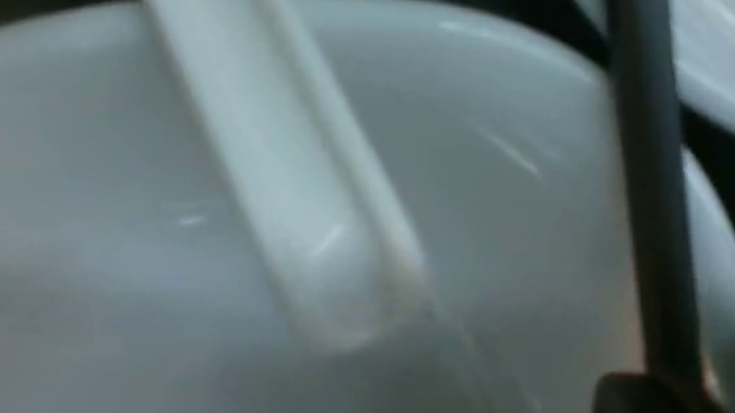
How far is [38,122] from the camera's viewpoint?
0.141m

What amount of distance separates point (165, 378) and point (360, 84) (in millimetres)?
46

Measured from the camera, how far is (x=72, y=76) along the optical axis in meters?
0.139

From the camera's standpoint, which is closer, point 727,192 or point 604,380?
point 604,380

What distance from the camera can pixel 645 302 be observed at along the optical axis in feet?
0.434

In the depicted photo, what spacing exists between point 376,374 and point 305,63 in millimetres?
42

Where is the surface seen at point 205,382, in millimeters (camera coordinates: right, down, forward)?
(-20, 22, 150)

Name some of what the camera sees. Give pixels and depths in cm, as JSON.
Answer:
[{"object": "spoon", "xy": [224, 59], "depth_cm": 12.9}, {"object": "chopsticks", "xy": [638, 59], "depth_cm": 12.9}]

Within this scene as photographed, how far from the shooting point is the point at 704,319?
13.2 cm

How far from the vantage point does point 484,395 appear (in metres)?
0.148

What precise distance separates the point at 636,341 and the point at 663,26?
0.120ft

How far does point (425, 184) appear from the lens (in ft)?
0.459

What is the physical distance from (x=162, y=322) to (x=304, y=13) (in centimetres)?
4.4

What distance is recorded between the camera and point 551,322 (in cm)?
14.4

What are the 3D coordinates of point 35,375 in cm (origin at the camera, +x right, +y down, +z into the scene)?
(-4.2, 2.1, 15.0)

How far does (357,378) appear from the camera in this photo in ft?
0.488
